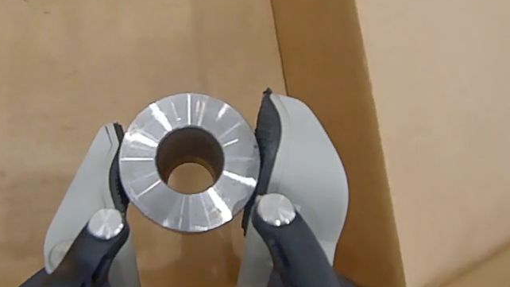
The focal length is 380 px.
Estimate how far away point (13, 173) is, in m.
0.183
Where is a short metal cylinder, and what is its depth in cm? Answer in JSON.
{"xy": [176, 131], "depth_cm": 11.2}
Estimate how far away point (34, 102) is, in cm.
18.8
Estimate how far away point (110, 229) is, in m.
0.088
